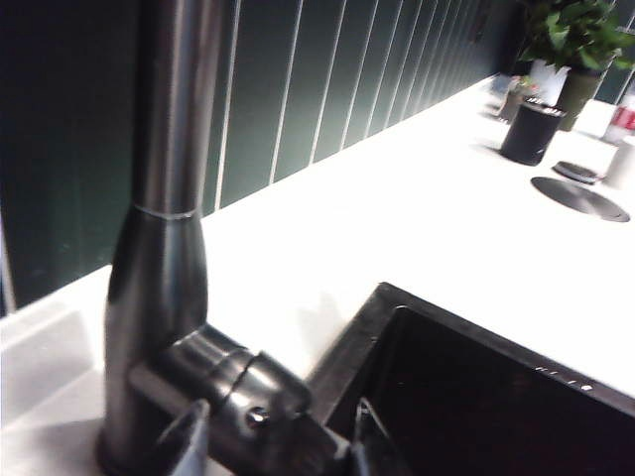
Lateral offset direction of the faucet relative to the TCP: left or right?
left
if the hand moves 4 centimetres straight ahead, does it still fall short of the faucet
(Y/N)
Y
